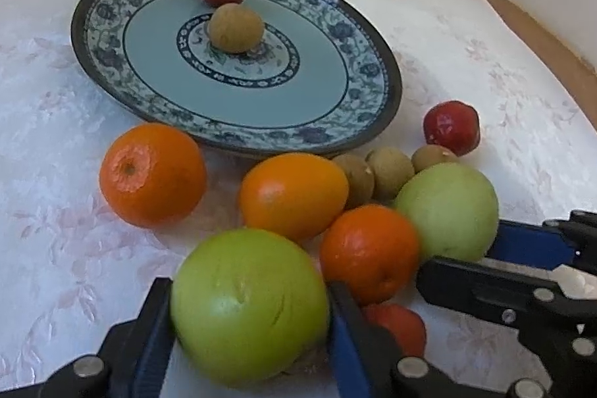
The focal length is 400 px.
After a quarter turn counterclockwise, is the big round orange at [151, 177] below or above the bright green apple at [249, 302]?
Below.
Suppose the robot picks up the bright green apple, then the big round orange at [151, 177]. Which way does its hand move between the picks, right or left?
Left.
